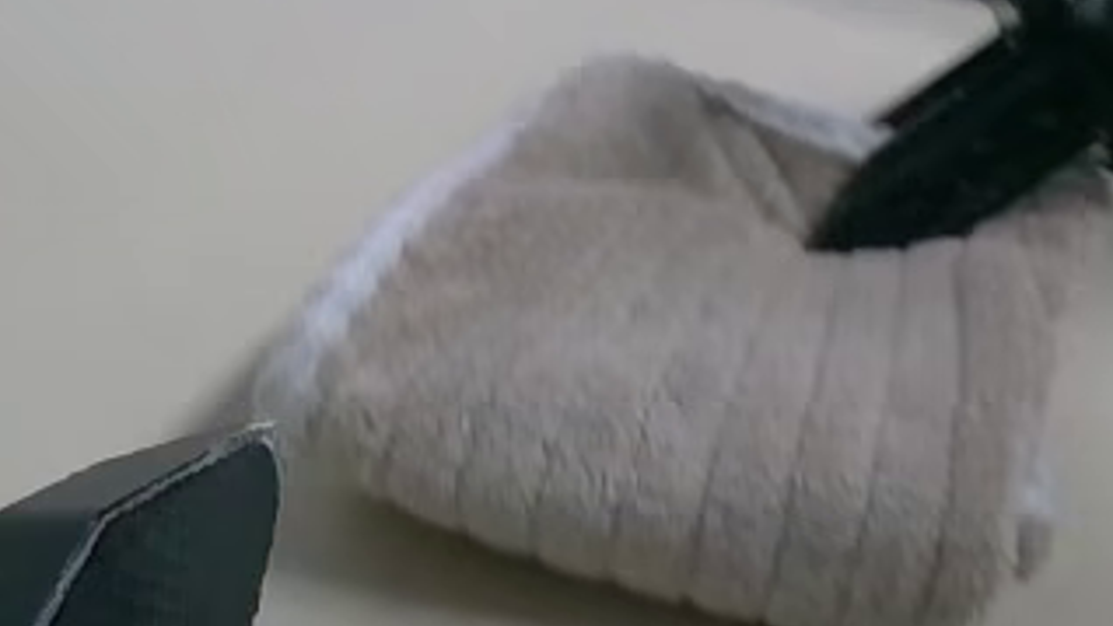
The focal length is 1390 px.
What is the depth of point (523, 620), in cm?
22.0
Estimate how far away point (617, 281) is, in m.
0.255
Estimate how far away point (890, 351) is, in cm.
24.4
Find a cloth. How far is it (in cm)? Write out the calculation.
Pixel: (673, 365)
Edge pixels: (355, 252), (1049, 432)
Span in pixels = √((1049 − 355)² + (432 − 252)²) = 717 px
Physical span ≈ 12.4 cm
Depth = focal length × physical span / span in pixels = 1390 × 12.4 / 717 = 24.0 cm
